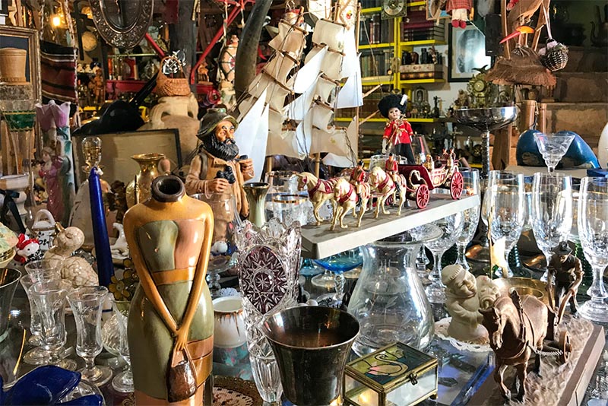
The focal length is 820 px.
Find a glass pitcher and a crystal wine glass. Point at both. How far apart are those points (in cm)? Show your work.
Glass pitcher: pixel (391, 296), depth ≈ 125.1 cm
Crystal wine glass: pixel (551, 211), depth ≈ 145.2 cm
Offset across the image ≈ 33.1 cm
Depth offset = 145.2 - 125.1 = 20.1 cm
Total distance = √(offset across the image² + depth offset²) = √(33.1² + 20.1²) = 38.7 cm
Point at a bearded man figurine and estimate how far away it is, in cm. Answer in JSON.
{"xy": [220, 160], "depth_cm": 170.5}
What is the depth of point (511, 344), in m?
1.102
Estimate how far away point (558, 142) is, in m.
1.754
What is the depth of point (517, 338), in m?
1.097
